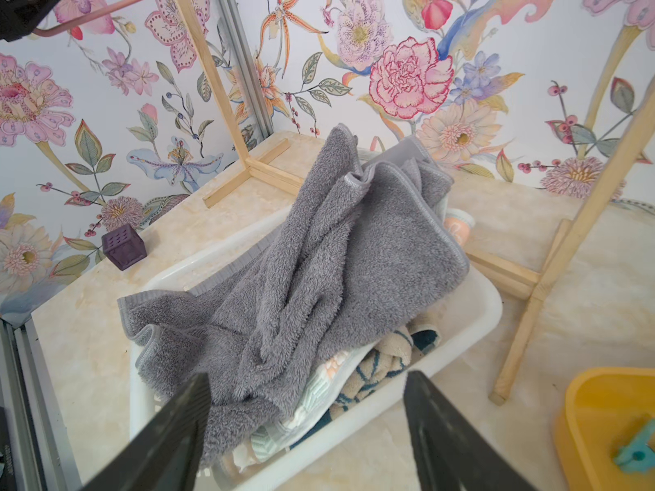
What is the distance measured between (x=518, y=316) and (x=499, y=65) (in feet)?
1.086

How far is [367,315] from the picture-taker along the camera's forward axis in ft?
0.817

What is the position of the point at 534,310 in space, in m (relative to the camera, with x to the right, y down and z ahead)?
(0.237, 0.069, 0.340)

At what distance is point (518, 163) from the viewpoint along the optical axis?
484mm

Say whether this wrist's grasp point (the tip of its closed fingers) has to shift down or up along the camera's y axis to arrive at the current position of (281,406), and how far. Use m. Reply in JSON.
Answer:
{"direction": "down", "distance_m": 0.089}

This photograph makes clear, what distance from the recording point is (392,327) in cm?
24.5

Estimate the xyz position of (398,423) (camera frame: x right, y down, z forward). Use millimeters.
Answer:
(75, 177, 307)

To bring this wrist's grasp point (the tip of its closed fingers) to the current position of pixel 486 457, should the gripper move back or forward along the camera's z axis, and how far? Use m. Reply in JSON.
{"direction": "back", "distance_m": 0.032}

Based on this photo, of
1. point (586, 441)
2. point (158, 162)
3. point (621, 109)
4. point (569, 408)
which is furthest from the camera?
point (158, 162)

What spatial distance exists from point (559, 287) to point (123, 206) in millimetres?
828

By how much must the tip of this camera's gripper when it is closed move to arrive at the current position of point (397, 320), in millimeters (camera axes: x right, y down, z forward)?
(66, 12, 148)

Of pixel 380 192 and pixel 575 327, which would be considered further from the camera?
pixel 575 327

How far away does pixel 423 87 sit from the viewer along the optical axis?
1.623 feet

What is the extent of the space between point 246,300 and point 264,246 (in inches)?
3.14

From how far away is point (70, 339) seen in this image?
0.439m

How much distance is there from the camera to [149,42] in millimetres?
538

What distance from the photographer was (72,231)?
55.2 centimetres

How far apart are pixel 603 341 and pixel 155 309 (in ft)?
1.675

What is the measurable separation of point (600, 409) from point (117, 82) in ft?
2.825

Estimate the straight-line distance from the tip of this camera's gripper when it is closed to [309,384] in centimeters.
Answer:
18.0

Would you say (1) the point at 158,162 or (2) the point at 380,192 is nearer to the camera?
(2) the point at 380,192

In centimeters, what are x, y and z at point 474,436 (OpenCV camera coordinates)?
(3.5, 4.3, 7.0)

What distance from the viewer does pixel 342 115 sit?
0.635 m

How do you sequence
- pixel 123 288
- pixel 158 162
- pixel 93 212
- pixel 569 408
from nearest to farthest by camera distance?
pixel 569 408 → pixel 123 288 → pixel 93 212 → pixel 158 162

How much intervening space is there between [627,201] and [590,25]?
0.781ft

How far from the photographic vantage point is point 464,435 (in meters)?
0.070
